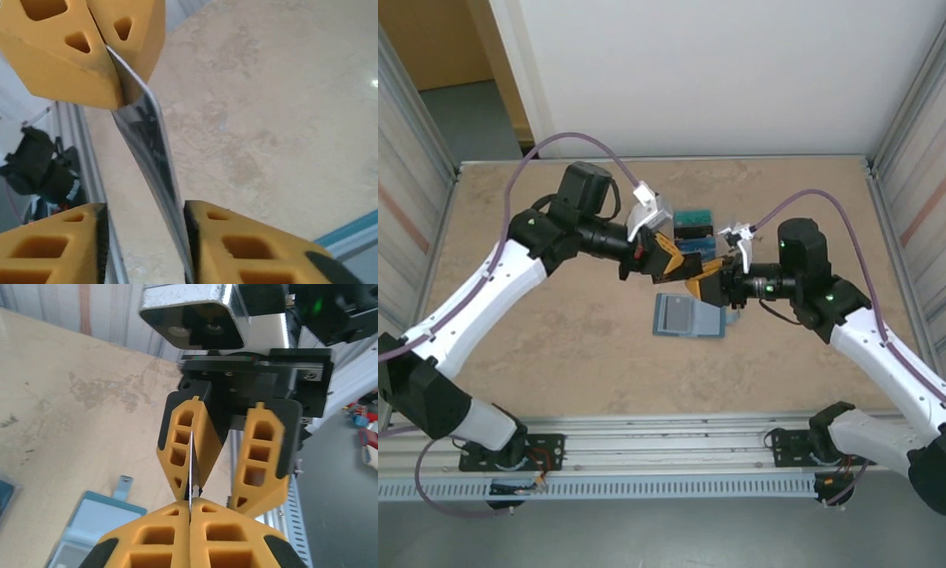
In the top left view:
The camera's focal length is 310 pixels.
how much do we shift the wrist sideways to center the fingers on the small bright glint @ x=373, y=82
Right 27.9 cm
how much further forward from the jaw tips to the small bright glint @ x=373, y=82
28.3 cm
